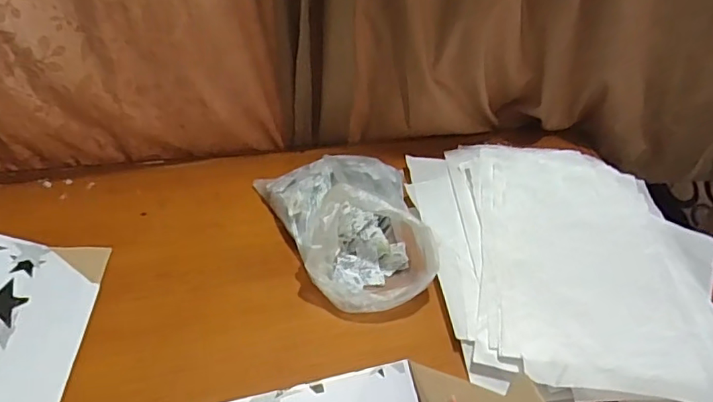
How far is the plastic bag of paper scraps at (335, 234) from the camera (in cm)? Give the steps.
Edge pixels: (319, 159), (395, 308)
Real span ≈ 22.4 cm
Span in the image = sqrt((395 - 319)^2 + (308 - 159)^2) = 167 px
Focal length ≈ 520 px
Depth = focal length * real span / span in the image = 520 * 22.4 / 167 = 69.7 cm
